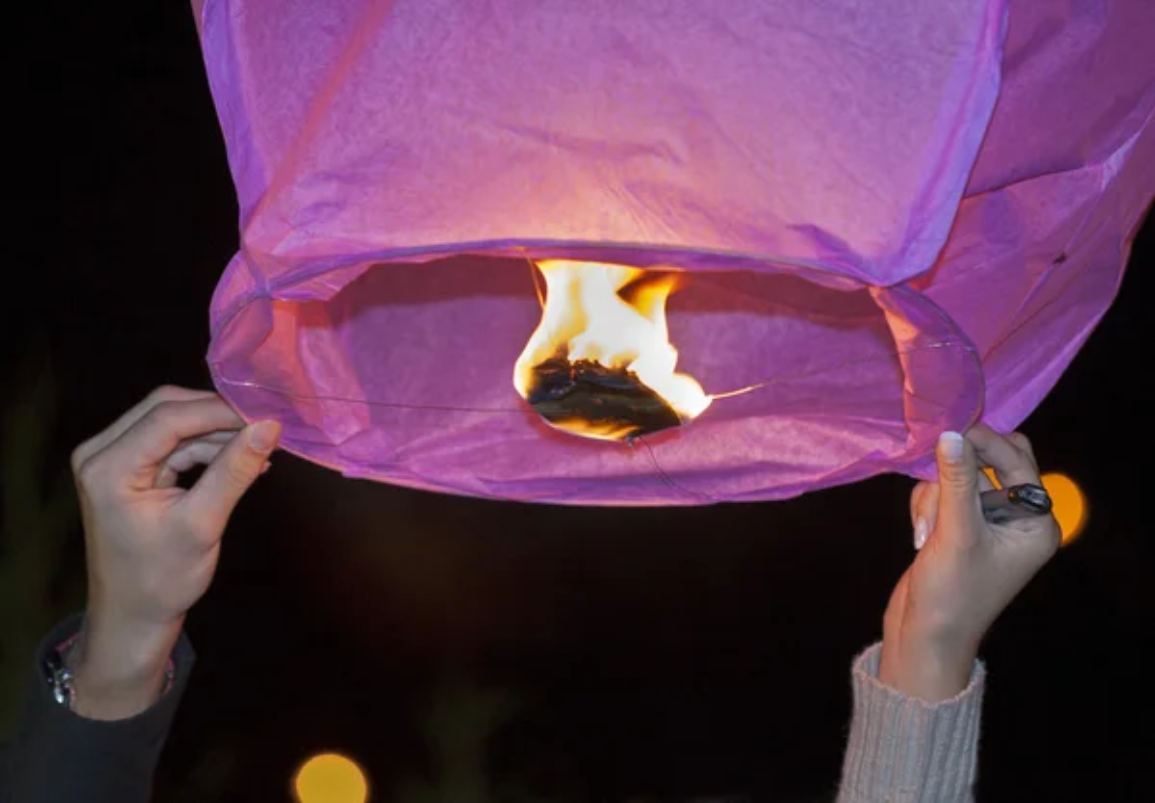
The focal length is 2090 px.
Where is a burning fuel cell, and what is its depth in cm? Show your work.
Position in the image: (607, 353)
Edges: (563, 260), (643, 434)
Span in pixels = sqrt((643 - 563)^2 + (434 - 260)^2) = 192 px
Real span ≈ 12.0 cm
Distance = focal length * real span / span in pixels = 2090 * 12.0 / 192 = 130.6 cm
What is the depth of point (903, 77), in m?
1.14
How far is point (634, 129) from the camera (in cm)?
114.5
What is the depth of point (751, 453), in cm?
147.4
